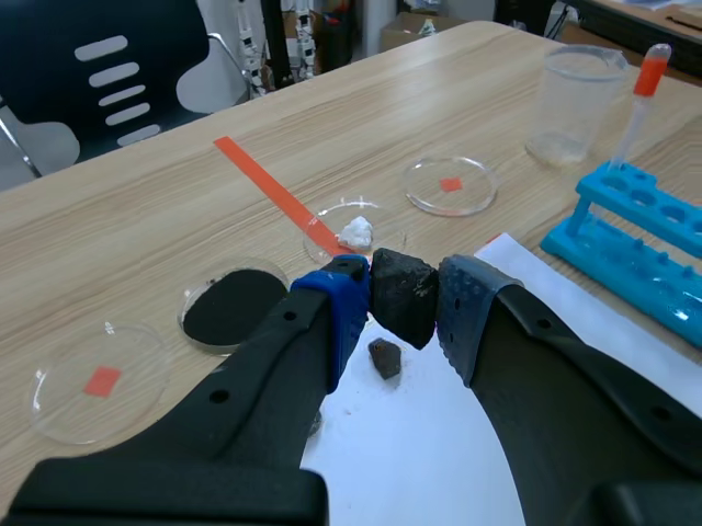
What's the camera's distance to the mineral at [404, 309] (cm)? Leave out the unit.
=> 14.4
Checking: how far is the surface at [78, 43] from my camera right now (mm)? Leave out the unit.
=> 862
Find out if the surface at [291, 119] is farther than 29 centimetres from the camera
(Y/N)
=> Y.
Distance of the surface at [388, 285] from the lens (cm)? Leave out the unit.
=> 14.3
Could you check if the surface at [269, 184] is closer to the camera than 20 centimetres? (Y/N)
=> N.
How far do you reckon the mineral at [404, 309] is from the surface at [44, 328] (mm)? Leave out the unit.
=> 319
